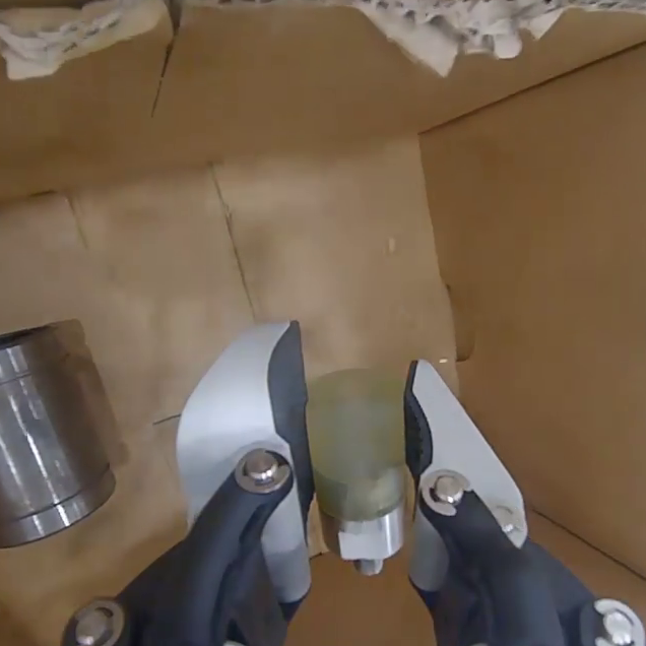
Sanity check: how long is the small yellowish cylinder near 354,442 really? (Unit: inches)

1.9 inches

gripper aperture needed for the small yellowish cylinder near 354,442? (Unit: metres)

0.021 metres

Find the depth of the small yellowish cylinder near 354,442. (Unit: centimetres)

11.0 centimetres

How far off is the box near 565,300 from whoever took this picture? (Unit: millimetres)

211 millimetres

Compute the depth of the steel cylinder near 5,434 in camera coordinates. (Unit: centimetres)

16.0 centimetres

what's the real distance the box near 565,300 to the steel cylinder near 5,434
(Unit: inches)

8.7 inches

